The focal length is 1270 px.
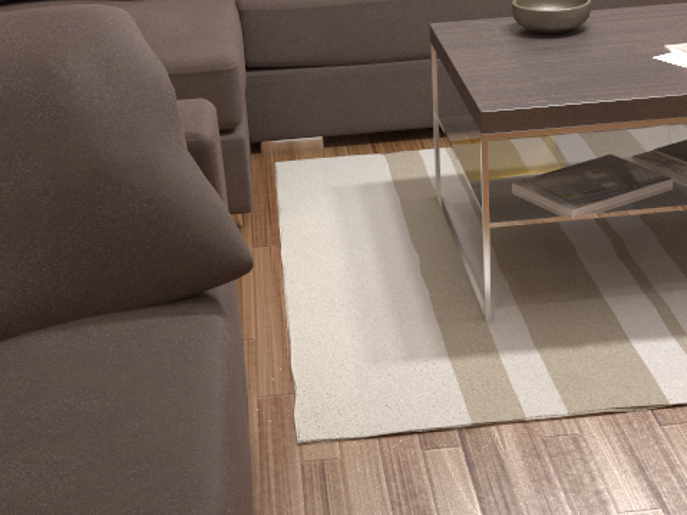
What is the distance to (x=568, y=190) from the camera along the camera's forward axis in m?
3.22

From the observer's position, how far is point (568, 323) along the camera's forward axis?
316cm

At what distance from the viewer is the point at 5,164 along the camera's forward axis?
2055 mm

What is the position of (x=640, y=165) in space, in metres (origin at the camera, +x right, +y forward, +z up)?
(0.78, 3.34, 0.24)

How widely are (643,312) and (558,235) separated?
524 millimetres

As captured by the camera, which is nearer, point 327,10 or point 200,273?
point 200,273

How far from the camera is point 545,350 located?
9.95 feet

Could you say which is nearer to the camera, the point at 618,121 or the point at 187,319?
the point at 187,319

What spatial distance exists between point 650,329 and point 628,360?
0.17 meters

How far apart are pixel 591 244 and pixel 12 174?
197 centimetres

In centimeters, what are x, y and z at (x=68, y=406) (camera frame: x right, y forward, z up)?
(-39, 183, -21)

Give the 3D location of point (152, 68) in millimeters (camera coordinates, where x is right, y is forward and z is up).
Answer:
(-342, 2286, 340)

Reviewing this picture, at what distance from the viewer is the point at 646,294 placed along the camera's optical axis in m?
3.27

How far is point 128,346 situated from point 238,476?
1.04 ft

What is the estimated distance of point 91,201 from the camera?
209 cm

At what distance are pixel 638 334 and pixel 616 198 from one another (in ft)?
1.14

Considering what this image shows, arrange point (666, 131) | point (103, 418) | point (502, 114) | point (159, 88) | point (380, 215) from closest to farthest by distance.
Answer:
point (103, 418) → point (159, 88) → point (502, 114) → point (666, 131) → point (380, 215)

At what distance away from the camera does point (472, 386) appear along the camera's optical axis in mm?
2908

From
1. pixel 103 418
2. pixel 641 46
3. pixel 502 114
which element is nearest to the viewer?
pixel 103 418

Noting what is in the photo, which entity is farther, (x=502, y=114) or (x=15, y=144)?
(x=502, y=114)

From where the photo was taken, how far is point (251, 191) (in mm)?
4136

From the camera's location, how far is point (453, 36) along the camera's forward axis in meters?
3.59

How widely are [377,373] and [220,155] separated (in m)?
0.77
